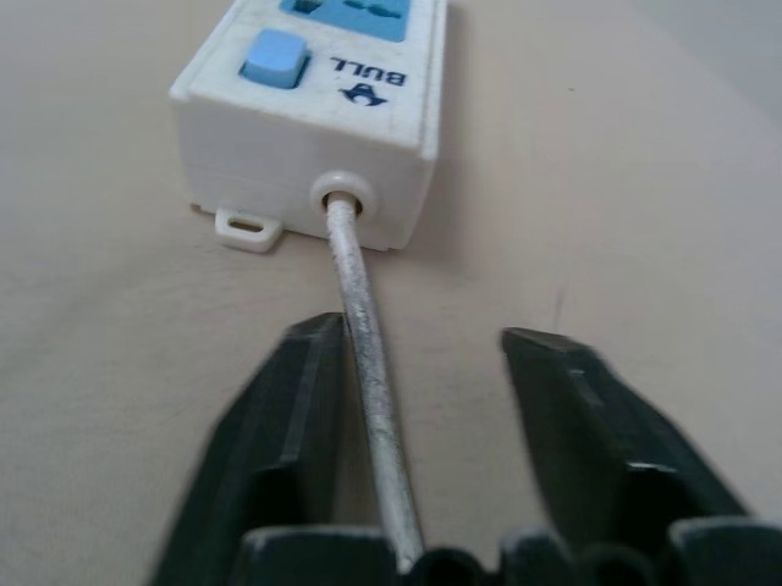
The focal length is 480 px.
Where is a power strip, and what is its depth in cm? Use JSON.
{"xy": [308, 98], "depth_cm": 10.9}
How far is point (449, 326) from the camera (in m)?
0.119
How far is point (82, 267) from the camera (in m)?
0.111
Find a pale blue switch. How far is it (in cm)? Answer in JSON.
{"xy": [275, 61], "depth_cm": 10.8}
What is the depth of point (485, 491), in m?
0.094
